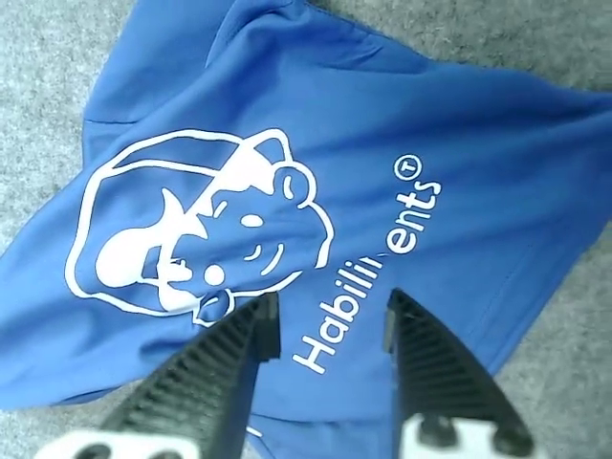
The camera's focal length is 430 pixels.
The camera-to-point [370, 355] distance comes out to 9.3 inches.
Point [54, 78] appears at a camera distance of 8.9 inches.
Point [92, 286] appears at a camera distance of 8.5 inches.
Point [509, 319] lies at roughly 8.7 inches from the camera.
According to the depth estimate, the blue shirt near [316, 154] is 8.4 inches from the camera.
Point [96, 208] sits 8.4 inches from the camera.
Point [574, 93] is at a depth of 7.5 inches.
